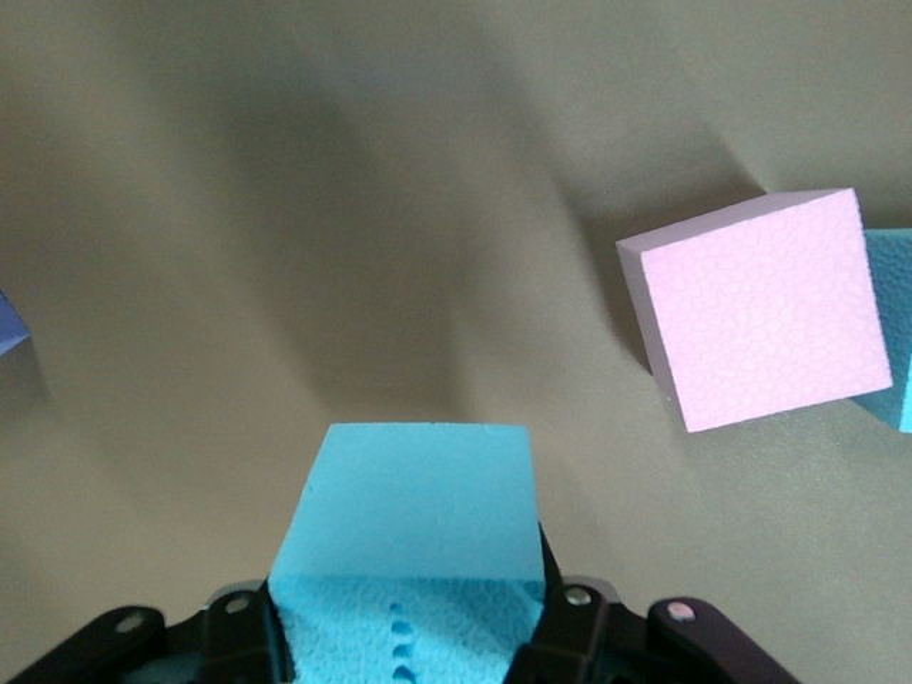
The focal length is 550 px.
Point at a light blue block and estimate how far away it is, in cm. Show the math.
Position in the image: (406, 577)
Edges: (278, 553), (540, 553)
Apparent size = 540 - 278 = 262 px
Real size: about 5.6 cm
Distance = focal length * real size / apparent size = 550 * 5.6 / 262 = 11.8 cm
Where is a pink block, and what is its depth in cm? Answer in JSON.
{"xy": [751, 291], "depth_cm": 16.1}
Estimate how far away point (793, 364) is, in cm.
16.3
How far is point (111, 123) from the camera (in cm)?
24.7
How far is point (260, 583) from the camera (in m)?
0.124
